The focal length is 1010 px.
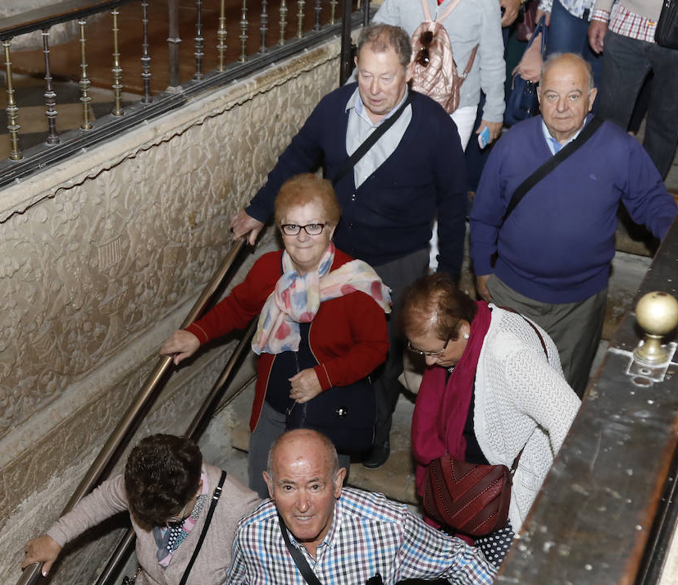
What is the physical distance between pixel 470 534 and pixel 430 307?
0.64 meters

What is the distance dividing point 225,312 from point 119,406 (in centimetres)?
86

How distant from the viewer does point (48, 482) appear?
3.77 metres

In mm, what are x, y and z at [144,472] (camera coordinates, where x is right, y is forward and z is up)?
(-511, 2608, -472)

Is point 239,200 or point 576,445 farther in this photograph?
point 239,200

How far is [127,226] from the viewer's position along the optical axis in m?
3.83

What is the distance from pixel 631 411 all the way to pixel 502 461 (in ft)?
4.13

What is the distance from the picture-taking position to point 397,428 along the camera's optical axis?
4.51 metres

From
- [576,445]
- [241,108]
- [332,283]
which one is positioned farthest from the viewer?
[241,108]

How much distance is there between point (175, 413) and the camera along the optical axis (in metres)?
4.69

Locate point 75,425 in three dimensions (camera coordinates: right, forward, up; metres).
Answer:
(-1.02, 3.84, -0.51)

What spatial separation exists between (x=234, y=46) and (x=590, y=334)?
8.96 feet

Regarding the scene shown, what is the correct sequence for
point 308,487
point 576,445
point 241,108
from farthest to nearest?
point 241,108 > point 308,487 > point 576,445

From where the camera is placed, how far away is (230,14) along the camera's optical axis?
20.6 feet

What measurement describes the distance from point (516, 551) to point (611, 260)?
238 centimetres

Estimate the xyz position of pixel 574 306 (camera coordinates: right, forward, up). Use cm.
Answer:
(77, 339, -5)

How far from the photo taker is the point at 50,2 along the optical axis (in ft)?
18.6

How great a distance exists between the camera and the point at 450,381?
2.67 meters

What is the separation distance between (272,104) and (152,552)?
7.95 ft

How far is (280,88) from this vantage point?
468cm

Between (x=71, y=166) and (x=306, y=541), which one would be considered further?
(x=71, y=166)

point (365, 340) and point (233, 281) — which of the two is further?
point (233, 281)

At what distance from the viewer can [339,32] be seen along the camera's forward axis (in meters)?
5.20
